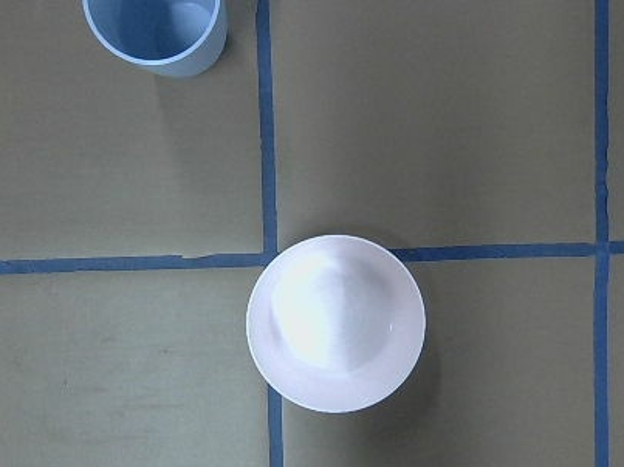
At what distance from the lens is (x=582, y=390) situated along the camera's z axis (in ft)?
1.702

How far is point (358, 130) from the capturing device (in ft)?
1.690

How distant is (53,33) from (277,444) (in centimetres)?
33.6

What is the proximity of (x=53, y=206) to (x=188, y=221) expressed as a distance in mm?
97

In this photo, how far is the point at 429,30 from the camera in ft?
1.682

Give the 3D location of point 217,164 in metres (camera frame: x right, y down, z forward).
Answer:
(-0.068, -0.049, 0.517)

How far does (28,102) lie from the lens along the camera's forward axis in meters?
0.516

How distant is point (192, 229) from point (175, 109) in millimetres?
87

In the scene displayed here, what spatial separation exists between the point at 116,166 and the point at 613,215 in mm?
359

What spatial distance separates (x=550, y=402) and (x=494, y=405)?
1.61 inches

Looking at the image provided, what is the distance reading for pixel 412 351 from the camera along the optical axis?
1.575ft

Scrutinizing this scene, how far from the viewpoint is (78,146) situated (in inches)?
20.36

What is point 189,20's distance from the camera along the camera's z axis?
0.513m

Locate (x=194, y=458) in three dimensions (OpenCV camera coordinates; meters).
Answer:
(-0.086, 0.165, 0.523)

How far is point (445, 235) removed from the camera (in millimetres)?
517

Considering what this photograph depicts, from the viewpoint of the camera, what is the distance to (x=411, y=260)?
0.517 meters

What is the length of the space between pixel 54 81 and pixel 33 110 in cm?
2.6

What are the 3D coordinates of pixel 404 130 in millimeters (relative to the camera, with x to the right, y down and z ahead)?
(67, -74, 515)
